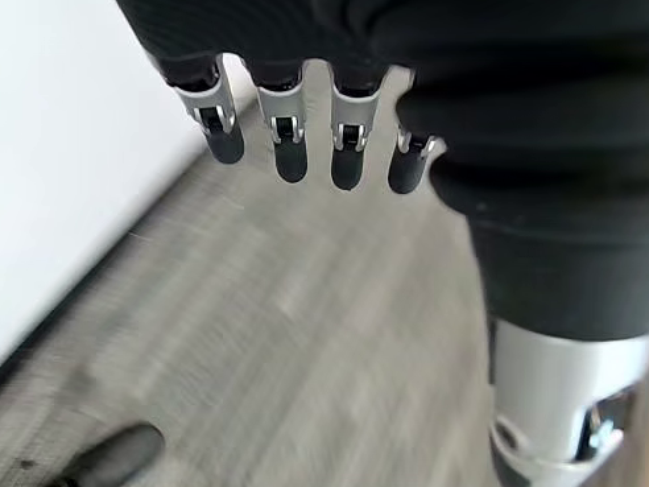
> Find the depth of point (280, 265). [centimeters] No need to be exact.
68cm
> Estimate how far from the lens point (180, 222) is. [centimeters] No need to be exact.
64cm
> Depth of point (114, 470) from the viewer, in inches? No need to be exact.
20in
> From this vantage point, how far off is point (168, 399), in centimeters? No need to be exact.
55cm
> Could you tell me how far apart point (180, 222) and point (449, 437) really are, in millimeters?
575mm
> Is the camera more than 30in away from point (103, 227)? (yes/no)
no
